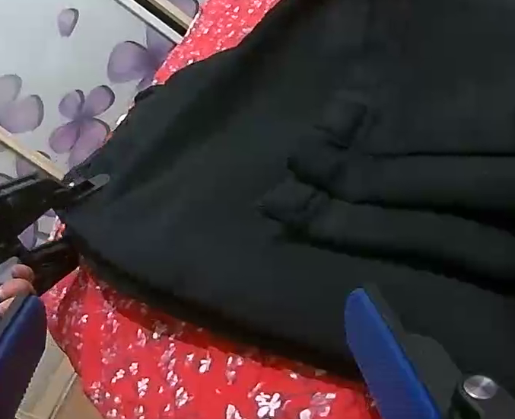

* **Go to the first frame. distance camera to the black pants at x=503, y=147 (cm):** 12.8
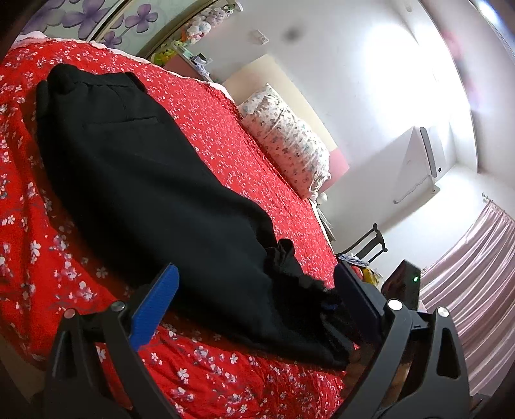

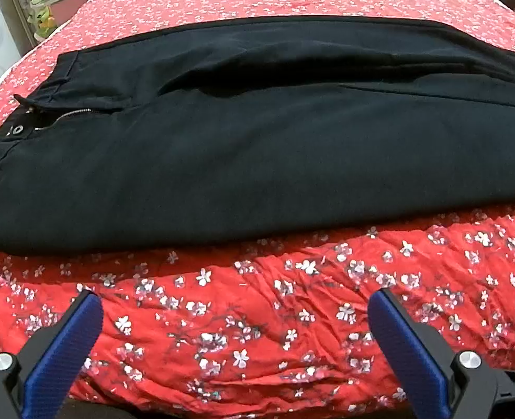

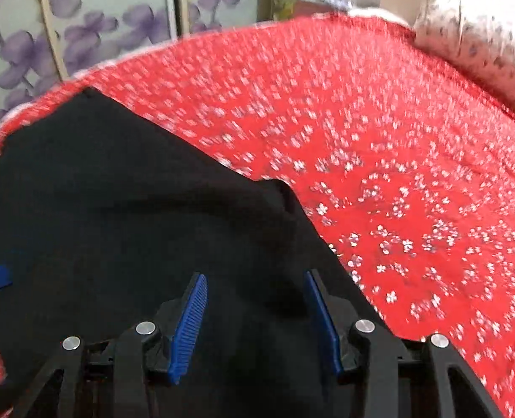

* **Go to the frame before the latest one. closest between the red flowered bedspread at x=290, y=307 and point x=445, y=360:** point x=445, y=360
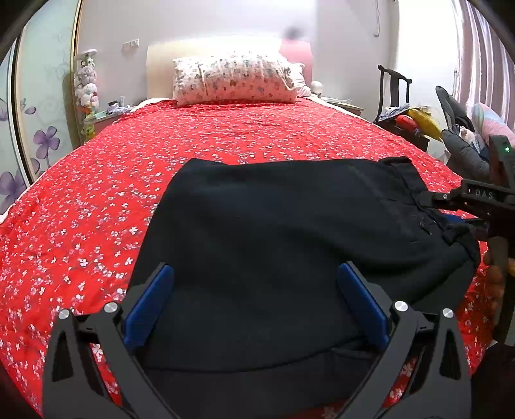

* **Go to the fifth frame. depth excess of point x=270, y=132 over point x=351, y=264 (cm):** 40.2
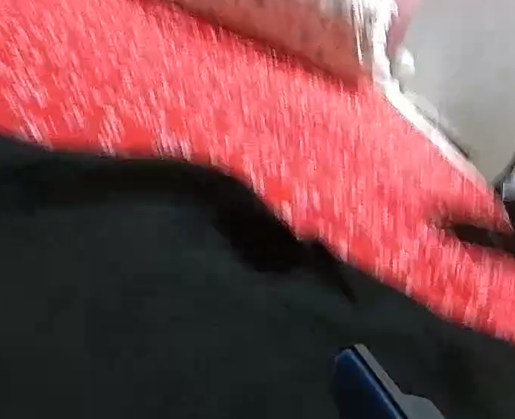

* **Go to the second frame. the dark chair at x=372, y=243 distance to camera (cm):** 199.1
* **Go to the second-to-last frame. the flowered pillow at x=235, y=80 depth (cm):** 88.7
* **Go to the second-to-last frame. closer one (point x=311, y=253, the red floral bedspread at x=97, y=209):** point x=311, y=253
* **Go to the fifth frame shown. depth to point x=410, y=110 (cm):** 107.1
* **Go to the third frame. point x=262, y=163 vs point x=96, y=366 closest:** point x=96, y=366
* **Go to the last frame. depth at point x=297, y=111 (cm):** 70.5
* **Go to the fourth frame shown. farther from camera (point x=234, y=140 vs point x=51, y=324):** point x=234, y=140
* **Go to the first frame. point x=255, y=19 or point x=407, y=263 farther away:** point x=255, y=19
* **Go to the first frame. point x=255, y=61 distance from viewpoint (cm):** 28.3
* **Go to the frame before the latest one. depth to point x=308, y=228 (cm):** 13.6
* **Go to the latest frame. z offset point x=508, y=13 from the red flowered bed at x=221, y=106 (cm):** 142.9
